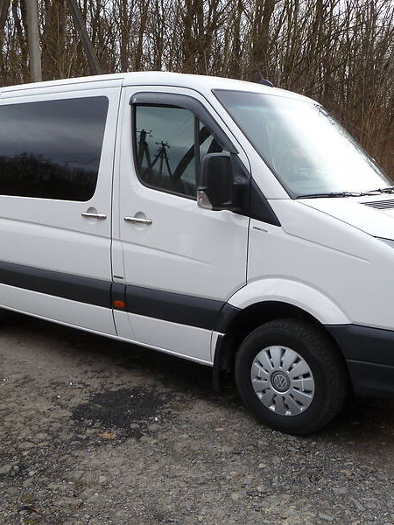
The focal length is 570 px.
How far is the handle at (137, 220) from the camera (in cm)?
396.6
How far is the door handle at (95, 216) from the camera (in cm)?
423.1
